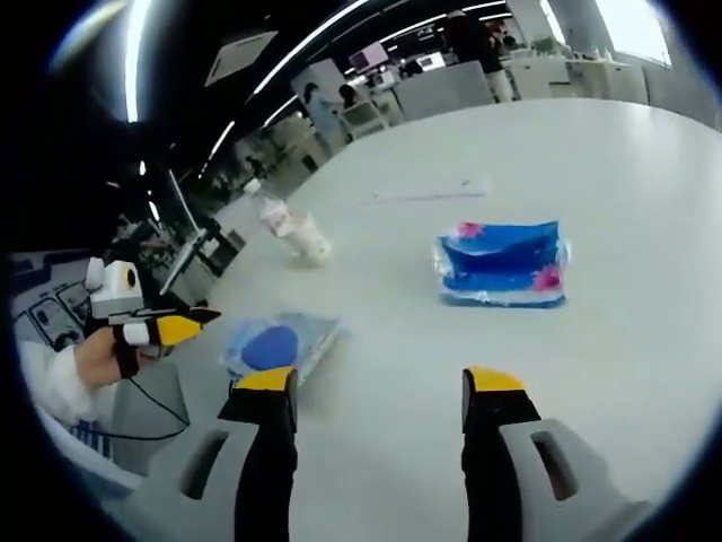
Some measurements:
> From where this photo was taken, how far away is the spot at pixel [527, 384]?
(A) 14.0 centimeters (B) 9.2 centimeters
A
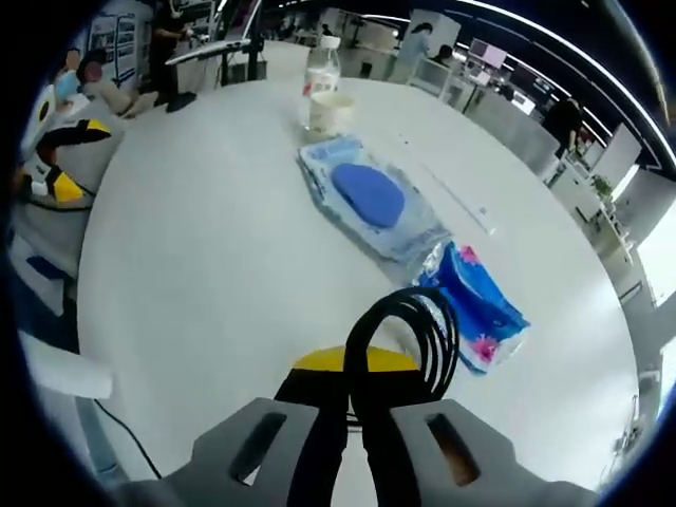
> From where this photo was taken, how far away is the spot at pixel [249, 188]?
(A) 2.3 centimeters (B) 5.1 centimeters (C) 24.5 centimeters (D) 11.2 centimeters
C
